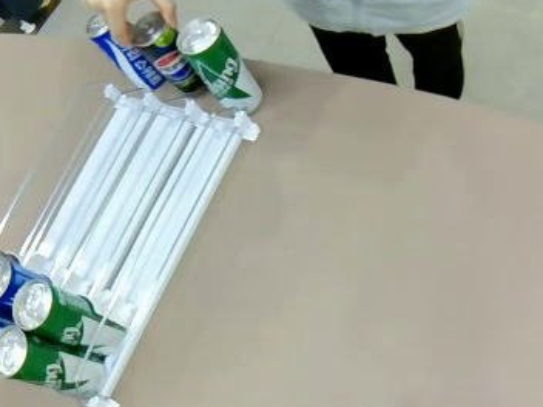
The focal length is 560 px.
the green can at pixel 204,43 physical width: 48 mm.
